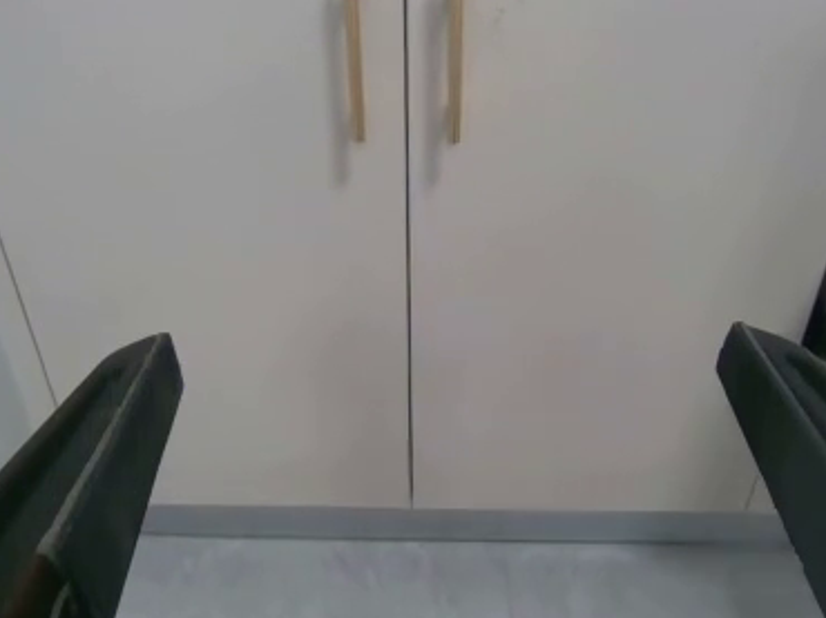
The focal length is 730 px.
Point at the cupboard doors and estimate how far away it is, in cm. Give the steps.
Pixel: (394, 221)
Endpoints: (1, 240), (405, 240)
Size in the image = 405 - 1 = 404 px
Actual size ≈ 38.9 cm
Distance from the camera = focal length × actual size / size in the image = 730 × 38.9 / 404 = 70.3 cm
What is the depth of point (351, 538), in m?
1.005
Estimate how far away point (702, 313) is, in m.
0.739
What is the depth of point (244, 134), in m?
0.642
